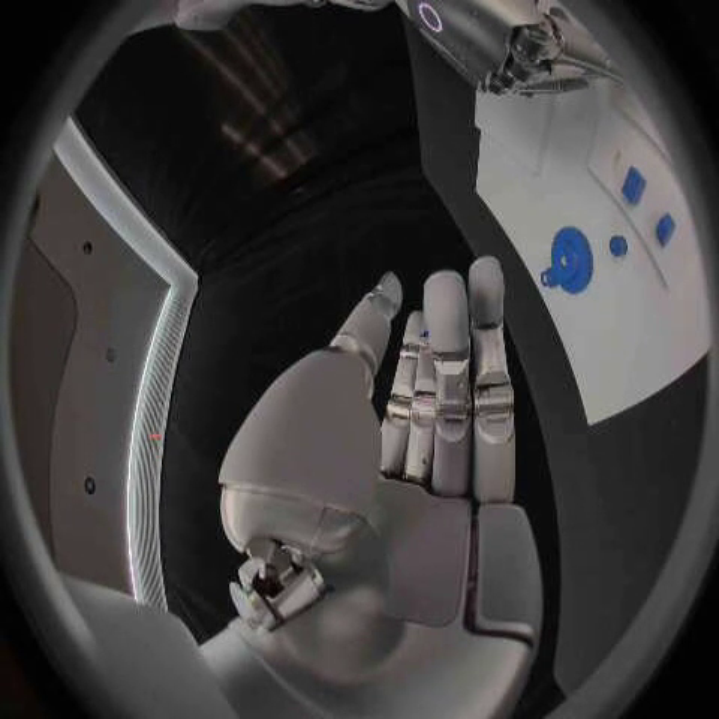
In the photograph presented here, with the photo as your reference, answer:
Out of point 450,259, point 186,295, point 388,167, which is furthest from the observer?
point 186,295

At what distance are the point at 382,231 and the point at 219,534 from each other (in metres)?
1.461

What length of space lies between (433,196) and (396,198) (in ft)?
0.644

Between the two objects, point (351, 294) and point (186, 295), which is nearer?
point (351, 294)

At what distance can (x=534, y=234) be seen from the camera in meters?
0.196

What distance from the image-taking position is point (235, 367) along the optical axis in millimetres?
983

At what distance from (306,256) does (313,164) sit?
1.586 ft

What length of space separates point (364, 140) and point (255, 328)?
103.1 cm

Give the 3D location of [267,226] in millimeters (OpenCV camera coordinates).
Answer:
(-703, -794, 1281)

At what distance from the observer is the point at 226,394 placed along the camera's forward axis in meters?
0.957

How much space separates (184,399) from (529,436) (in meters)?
1.811

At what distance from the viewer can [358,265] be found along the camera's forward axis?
2.896 ft

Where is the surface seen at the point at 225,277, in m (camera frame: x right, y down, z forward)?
(-1.049, -0.514, 1.301)

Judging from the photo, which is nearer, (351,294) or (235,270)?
(351,294)

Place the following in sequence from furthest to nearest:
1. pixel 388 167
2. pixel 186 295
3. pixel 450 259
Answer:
pixel 186 295
pixel 388 167
pixel 450 259

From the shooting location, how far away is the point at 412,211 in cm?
87.4

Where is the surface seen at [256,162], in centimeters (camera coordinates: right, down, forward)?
(-61.9, -93.1, 87.8)

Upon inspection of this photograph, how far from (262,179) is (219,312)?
766 mm

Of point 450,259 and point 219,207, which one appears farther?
point 219,207

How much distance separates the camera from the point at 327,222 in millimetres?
1048

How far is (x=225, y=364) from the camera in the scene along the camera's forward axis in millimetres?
1026

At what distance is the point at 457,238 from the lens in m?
0.753

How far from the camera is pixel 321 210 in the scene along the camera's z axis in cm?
110.3
